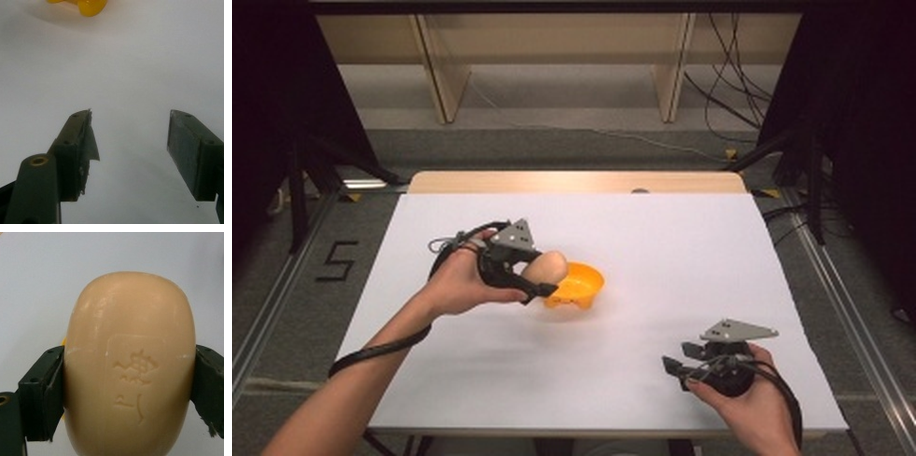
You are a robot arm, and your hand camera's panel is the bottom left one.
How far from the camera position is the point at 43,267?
0.317m

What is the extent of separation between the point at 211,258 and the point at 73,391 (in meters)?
0.322

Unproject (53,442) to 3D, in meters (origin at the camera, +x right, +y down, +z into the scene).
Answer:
(-0.055, 0.094, 0.191)

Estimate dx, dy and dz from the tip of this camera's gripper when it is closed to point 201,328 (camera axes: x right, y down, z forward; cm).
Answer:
(9.9, -2.5, 13.4)

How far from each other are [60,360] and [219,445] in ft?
0.576

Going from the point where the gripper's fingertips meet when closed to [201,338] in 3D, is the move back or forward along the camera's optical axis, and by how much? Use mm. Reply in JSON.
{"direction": "forward", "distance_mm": 127}

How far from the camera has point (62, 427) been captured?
0.646 feet

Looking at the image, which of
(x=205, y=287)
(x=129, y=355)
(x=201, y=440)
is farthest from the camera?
(x=205, y=287)

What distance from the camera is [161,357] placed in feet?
0.242

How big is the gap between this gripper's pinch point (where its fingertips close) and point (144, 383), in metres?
0.040

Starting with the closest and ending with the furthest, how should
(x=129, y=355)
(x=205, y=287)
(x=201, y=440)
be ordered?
(x=129, y=355) → (x=201, y=440) → (x=205, y=287)

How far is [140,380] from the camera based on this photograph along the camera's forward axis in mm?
74

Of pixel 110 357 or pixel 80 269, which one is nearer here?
pixel 110 357

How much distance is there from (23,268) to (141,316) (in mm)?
309

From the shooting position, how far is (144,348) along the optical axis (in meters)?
0.072

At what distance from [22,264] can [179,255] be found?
25.2 cm

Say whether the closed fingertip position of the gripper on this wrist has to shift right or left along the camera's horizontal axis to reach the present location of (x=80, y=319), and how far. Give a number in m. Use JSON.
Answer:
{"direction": "left", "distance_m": 0.022}

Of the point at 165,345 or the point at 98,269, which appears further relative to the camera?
the point at 98,269

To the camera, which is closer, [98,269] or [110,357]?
[110,357]

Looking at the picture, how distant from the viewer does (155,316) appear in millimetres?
73

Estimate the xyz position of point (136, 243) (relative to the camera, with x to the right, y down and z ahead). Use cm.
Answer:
(4.1, -16.8, 33.7)

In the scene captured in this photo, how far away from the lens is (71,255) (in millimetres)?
329

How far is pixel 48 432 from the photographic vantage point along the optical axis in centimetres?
7.0

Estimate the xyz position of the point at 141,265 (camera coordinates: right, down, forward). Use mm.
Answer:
(45, -119, 309)

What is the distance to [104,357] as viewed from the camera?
0.073 metres

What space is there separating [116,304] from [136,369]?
0.081 feet

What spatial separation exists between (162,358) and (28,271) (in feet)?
1.011
